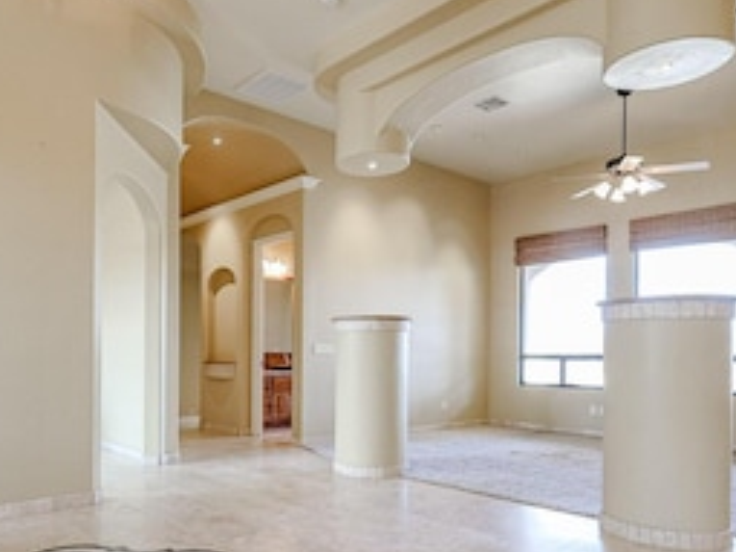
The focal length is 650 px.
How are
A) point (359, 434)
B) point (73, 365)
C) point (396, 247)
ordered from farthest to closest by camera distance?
1. point (396, 247)
2. point (359, 434)
3. point (73, 365)

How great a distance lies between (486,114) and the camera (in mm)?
7284

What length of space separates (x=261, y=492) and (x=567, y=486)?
7.56 feet

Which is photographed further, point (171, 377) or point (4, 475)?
point (171, 377)

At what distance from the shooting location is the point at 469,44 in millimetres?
4761

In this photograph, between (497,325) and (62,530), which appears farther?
(497,325)

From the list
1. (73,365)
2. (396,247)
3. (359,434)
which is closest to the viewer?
(73,365)

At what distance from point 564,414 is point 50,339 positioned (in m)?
6.77

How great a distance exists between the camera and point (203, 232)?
9010 mm

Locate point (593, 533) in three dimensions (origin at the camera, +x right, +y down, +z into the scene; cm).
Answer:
(121, 148, 366)

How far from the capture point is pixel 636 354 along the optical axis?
12.0 ft

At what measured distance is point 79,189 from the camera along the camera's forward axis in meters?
4.07

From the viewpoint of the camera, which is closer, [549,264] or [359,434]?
[359,434]

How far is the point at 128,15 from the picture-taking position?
14.9 ft

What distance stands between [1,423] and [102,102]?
7.20 ft

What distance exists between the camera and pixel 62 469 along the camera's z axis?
3.76m

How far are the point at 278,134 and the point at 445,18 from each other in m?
2.71

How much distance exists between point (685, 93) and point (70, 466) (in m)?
6.47

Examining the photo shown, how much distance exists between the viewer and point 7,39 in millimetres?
3852

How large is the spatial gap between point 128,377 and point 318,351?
2253 millimetres

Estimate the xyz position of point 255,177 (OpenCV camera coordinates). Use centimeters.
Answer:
(-148, -111, 799)

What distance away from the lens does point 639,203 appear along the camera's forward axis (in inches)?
330

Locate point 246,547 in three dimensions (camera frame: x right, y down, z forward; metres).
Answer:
(-0.66, 1.44, 3.14)
